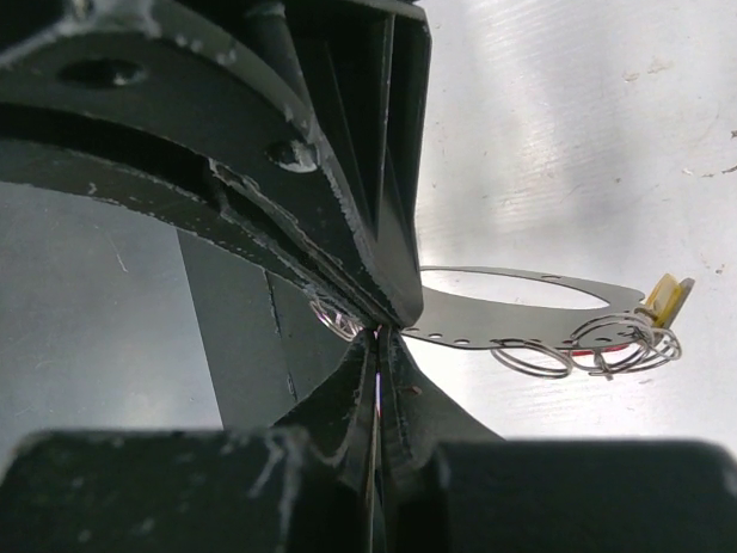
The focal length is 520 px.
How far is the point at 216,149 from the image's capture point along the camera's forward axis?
7.5cm

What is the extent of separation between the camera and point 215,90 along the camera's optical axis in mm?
62

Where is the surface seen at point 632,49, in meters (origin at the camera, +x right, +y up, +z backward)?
(0.141, 0.121, -0.270)

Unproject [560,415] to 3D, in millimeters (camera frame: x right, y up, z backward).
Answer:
(116, -83, -306)

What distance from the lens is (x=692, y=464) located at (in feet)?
0.103

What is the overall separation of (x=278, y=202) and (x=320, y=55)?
35 millimetres

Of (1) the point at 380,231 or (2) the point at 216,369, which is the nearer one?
(1) the point at 380,231

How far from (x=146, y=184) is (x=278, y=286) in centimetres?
27.8

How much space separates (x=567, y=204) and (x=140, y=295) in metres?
0.320

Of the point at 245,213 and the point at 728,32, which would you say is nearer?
the point at 245,213

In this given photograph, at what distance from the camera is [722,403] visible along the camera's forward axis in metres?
0.275

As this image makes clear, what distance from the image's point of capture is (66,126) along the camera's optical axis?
0.072 meters

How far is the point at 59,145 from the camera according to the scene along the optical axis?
0.072 meters

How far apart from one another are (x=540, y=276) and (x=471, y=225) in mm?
51

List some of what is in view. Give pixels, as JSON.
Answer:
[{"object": "keyring", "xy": [509, 333]}, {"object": "small rings", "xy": [593, 345]}, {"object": "yellow tag", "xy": [667, 300]}]

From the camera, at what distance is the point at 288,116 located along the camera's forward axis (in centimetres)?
7.2

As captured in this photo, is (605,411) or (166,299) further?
(166,299)

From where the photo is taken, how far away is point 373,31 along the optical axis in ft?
0.350
